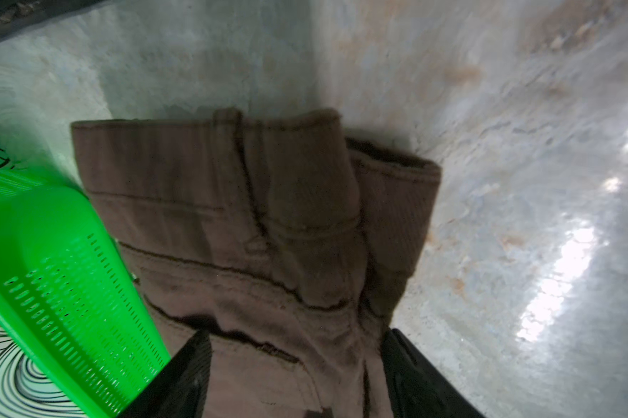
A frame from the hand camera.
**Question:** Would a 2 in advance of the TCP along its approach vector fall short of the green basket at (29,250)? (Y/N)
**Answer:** Y

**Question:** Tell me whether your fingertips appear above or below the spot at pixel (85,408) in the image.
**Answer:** The fingertips appear above the spot at pixel (85,408) in the image.

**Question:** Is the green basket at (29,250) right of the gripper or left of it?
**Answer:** The green basket at (29,250)? left.

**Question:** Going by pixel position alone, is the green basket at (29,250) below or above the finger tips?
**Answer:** The green basket at (29,250) appears above the finger tips in the image.

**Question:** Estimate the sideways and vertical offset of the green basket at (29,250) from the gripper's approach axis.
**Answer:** You'd move 8.6 in left and 1.3 in down.

